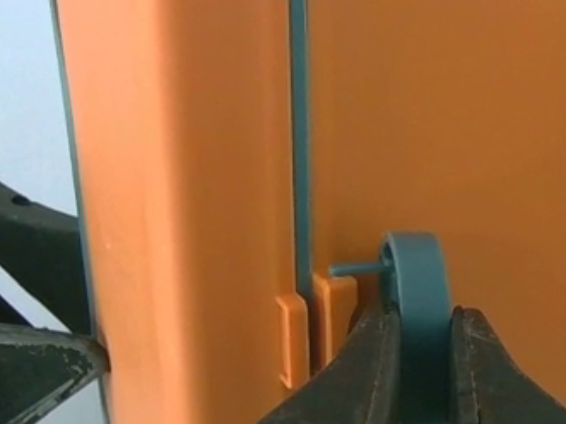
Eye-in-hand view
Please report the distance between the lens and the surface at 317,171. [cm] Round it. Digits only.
16
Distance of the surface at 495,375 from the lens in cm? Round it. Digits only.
10
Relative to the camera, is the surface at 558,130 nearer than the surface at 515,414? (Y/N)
N
